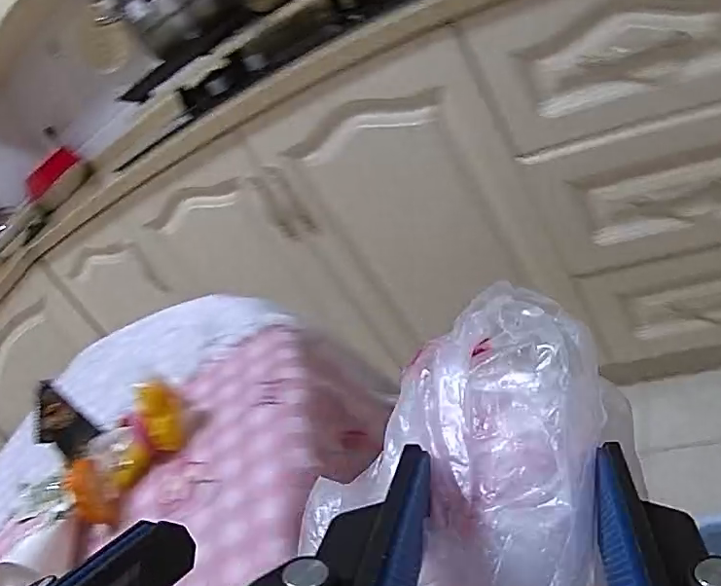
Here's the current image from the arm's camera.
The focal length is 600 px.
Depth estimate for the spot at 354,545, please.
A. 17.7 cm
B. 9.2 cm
B

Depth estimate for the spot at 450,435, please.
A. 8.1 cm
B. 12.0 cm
B

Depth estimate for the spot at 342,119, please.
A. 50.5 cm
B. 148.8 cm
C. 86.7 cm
C

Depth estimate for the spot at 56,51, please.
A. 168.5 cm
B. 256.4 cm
A

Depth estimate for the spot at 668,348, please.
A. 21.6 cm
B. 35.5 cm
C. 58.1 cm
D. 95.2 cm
D

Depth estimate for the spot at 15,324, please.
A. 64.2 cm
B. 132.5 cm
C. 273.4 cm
B

